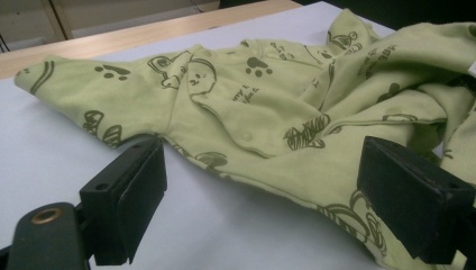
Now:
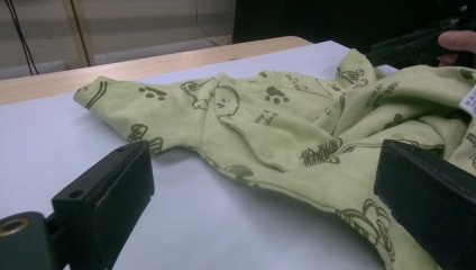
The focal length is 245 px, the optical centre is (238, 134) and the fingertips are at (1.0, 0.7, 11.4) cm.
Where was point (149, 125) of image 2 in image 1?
[106, 111]
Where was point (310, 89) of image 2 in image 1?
[297, 58]
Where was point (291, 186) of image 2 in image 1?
[266, 178]
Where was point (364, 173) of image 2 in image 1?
[352, 159]
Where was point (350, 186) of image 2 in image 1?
[336, 175]
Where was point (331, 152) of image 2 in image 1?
[318, 131]
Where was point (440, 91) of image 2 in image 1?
[444, 54]
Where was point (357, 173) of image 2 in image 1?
[344, 159]
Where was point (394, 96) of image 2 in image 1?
[390, 62]
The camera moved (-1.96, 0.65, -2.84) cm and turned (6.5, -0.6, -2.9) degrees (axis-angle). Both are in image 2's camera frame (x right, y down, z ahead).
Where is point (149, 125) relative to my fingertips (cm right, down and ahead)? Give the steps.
In image 1: (106, 111)
Lens distortion: small
Without the rotation = (106, 111) rotated by (-6.5, 0.6, 2.9) degrees = (111, 132)
Disparity in x = 111 - 149 = -38 px
Pixels from centre = 111 - 238 = -127 px
Depth = (focal length × move right - pixels from centre × move ahead) / disparity = (245 × (-1.96) - (-127) × (-2.84)) / (-38) = (-480.2 - 360.68) / (-38) = -840.88 / (-38) = 22.1 cm
Right of the camera = (x - centre x) × depth / focal length = (149 - 238) × 22.1 / 245 = -8.0 cm
Down from the camera = (y - centre y) × depth / focal length = (125 - 134) × 22.1 / 245 = -0.8 cm
From the fingertips = (right, down, depth) - fingertips = (-8.0, -0.8, 22.1) - (1.0, 0.7, 11.4) = (-9.0, -1.5, 10.7) cm
Between the fingers? no
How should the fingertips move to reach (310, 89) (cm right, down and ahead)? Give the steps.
In image 1: (297, 58)
Lens distortion: small
Without the rotation = (297, 58) rotated by (-6.5, 0.6, 2.9) degrees = (301, 90)
Disparity in x = 301 - 310 = -9 px, too small to triangulate
Estimated depth ≈ 33.6 cm
Right of the camera = (x - centre x) × depth / focal length = (310 - 238) × 33.6 / 245 = 9.9 cm
Down from the camera = (y - centre y) × depth / focal length = (89 - 134) × 33.6 / 245 = -6.2 cm
From the fingertips = (right, down, depth) - fingertips = (9.9, -6.2, 33.6) - (1.0, 0.7, 11.4) = (8.9, -6.9, 22.2) cm
Between the fingers? no
